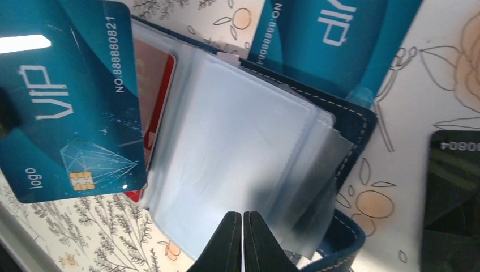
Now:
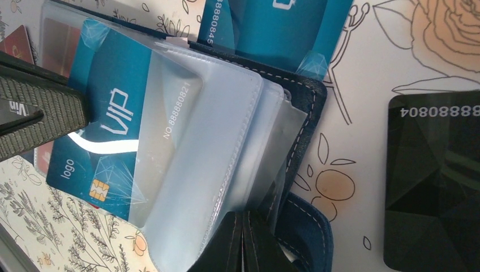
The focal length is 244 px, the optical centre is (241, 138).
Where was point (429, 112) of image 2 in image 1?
[468, 147]
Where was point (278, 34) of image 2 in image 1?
[327, 67]
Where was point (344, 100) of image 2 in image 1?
[387, 131]
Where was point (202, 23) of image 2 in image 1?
[251, 49]
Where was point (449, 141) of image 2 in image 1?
out of view
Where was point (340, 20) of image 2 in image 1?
[388, 60]
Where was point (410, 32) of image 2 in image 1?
[453, 76]
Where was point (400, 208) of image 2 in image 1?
[436, 228]
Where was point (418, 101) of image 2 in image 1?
[457, 137]
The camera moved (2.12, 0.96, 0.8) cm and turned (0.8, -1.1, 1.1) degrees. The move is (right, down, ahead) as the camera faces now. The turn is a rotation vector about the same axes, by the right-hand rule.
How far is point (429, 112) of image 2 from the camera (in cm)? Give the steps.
In image 1: (468, 147)
Lens distortion: small
Corrected for the turn = (468, 147) rotated by (-0.8, 1.1, -1.1) degrees = (477, 146)
Disparity in x = 477 - 429 = 48 px
Pixels from centre = 477 - 241 = 236 px
Depth = (focal length · move right - pixels from centre · move ahead) / disparity = (244 · 2.12 - 236 · 0.8) / 48 = (517.28 - 188.8) / 48 = 328.48 / 48 = 6.8 cm
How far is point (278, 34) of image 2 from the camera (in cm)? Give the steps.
In image 1: (327, 67)
Lens distortion: small
Corrected for the turn = (327, 67) rotated by (-0.8, 1.1, -1.1) degrees = (331, 69)
Disparity in x = 331 - 278 = 53 px
Pixels from centre = 331 - 241 = 90 px
Depth = (focal length · move right - pixels from centre · move ahead) / disparity = (244 · 2.12 - 90 · 0.8) / 53 = (517.28 - 72) / 53 = 445.28 / 53 = 8.4 cm
